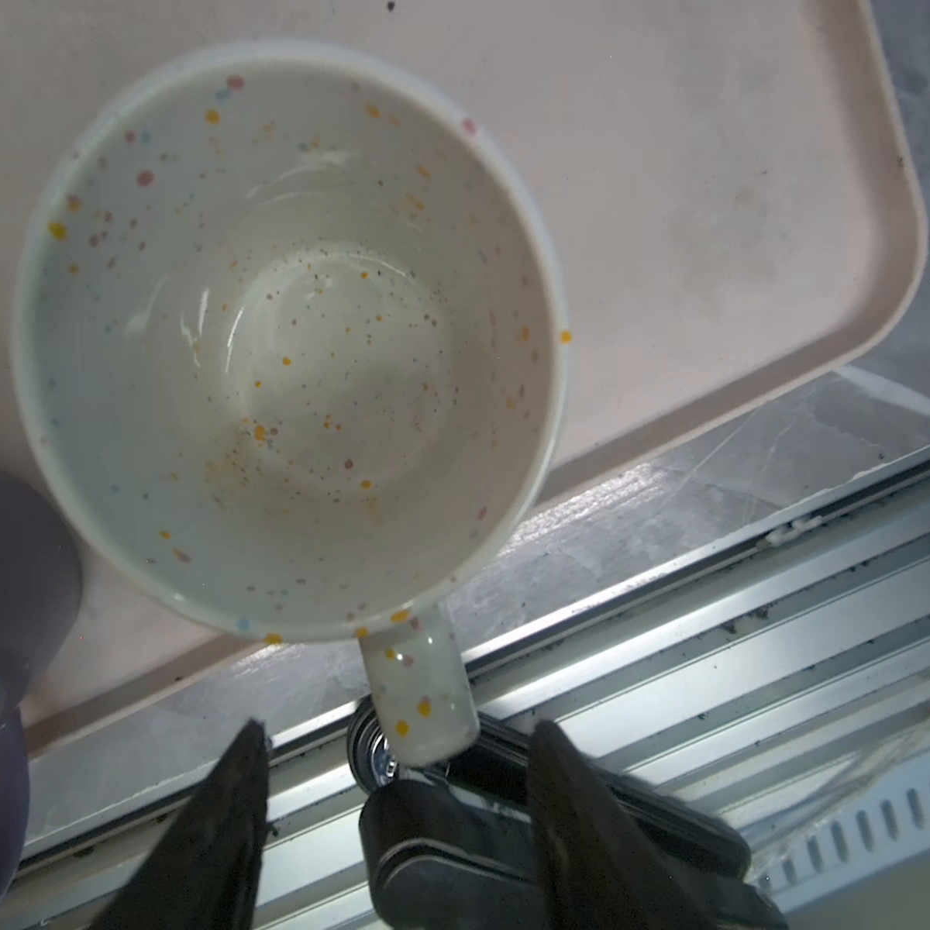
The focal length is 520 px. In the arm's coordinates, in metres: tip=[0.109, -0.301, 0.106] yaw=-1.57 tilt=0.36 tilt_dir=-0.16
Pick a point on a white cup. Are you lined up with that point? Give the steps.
White cup: at (287, 324)
Going straight down, the gripper lands at: (395, 740)
Error right in the picture ≈ -0.030 m
Error up in the picture ≈ 0.082 m
Picture right, in the arm's axes = (cos(yaw), sin(yaw)) = (cos(-1.57), sin(-1.57)) = (0.001, -1.000)
Picture up, in the arm's axes = (-sin(yaw), cos(yaw)) = (1.000, 0.001)
Move = error right × picture right + error up × picture up = -0.030 × (0.001, -1.000) + 0.082 × (1.000, 0.001) = (0.082, 0.030) m
New position = tip + move = (0.109, -0.301) + (0.082, 0.030) = (0.191, -0.271) m
Length of the move = √(0.082² + 0.030²) = 0.087 m
Lined up (within 0.02 m)? 0.087 ≥ 0.02, so no
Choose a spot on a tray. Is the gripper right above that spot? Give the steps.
Tray: at (700, 133)
Going straight down, the gripper lands at: (395, 740)
Error right in the picture ≈ 0.105 m
Error up in the picture ≈ 0.141 m
Picture right, in the arm's axes = (cos(yaw), sin(yaw)) = (cos(-1.57), sin(-1.57)) = (0.001, -1.000)
Picture up, in the arm's axes = (-sin(yaw), cos(yaw)) = (1.000, 0.001)
Move = error right × picture right + error up × picture up = 0.105 × (0.001, -1.000) + 0.141 × (1.000, 0.001) = (0.141, -0.105) m
New position = tip + move = (0.109, -0.301) + (0.141, -0.105) = (0.250, -0.406) m
Length of the move = √(0.141² + (-0.105)²) = 0.176 m
Lined up (within 0.02 m)? 0.176 ≥ 0.02, so no
